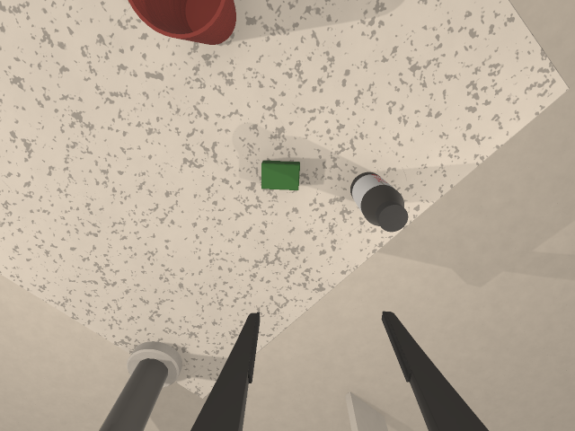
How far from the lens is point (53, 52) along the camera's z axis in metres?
0.35

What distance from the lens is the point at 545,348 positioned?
1.50m

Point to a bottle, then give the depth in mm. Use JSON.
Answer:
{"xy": [379, 202], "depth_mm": 313}

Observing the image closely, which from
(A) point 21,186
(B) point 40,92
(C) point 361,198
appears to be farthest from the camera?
(A) point 21,186

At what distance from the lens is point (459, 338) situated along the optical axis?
4.875ft

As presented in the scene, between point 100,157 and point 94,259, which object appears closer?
point 100,157

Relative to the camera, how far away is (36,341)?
1533 mm

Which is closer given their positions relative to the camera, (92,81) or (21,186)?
(92,81)

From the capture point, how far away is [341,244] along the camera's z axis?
1.431ft

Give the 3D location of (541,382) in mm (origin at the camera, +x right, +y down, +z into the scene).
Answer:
(1370, 904, 1588)

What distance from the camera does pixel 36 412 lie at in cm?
172.9

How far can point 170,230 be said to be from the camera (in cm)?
43.2

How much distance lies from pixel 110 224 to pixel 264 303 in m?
0.26

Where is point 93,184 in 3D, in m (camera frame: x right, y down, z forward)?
(-0.269, -0.043, 0.408)

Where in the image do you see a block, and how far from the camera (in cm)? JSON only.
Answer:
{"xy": [280, 175], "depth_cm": 37.7}

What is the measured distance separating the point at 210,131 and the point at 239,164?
5.5 cm

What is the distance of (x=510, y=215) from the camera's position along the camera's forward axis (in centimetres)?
124.7

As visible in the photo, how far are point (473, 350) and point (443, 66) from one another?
5.405 ft

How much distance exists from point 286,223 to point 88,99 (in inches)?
11.74
